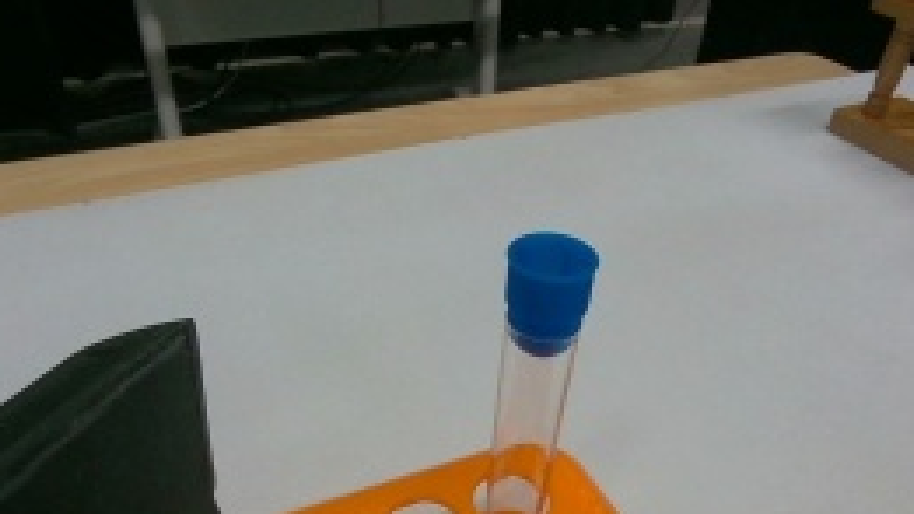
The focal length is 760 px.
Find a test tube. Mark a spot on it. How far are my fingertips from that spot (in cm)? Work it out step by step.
Where the fingertips would meet: pixel (572, 373), depth ≈ 11.4 cm
Test tube: pixel (551, 260), depth ≈ 13.9 cm
Ahead = object depth - fingertip depth = 13.9 - 11.4 = 2.5 cm
Right of the fingertips ≈ -0.2 cm
Down from the fingertips ≈ -1.9 cm
Total distance = √(ahead² + right² + down²) = √(2.5² + (-0.2)² + (-1.9)²) = 3.1 cm
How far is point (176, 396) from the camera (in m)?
0.08
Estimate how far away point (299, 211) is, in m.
0.37
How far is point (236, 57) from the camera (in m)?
2.04
